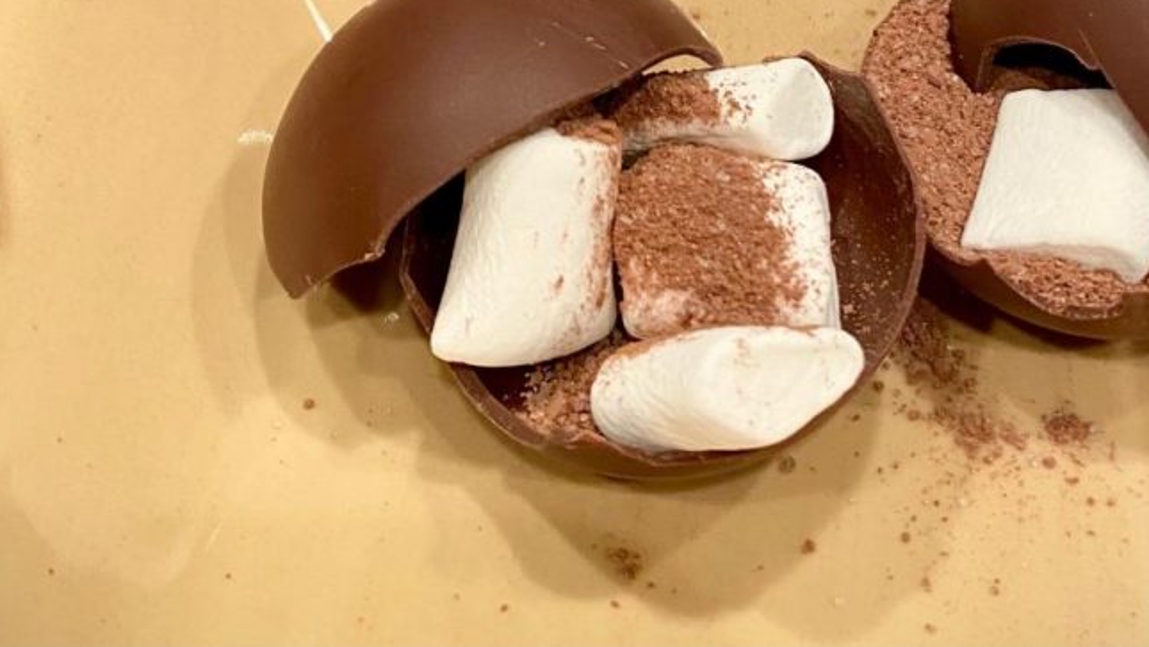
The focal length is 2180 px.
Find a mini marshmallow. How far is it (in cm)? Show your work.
Position in the image: (722, 387)
Endpoints: (590, 405), (861, 366)
Span in pixels = sqrt((861 - 590)^2 + (405 - 366)^2) = 274 px
True span ≈ 2.8 cm
Distance = focal length * true span / span in pixels = 2180 * 2.8 / 274 = 22.3 cm
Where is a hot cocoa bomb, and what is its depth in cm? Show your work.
Position in the image: (519, 88)
Endpoints: (294, 98), (920, 264)
Span in pixels = sqrt((920 - 294)^2 + (264 - 98)^2) = 648 px
True span ≈ 6.9 cm
Distance = focal length * true span / span in pixels = 2180 * 6.9 / 648 = 23.2 cm
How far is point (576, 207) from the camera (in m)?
0.233
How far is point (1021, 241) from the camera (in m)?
0.241
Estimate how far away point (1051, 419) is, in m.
0.256
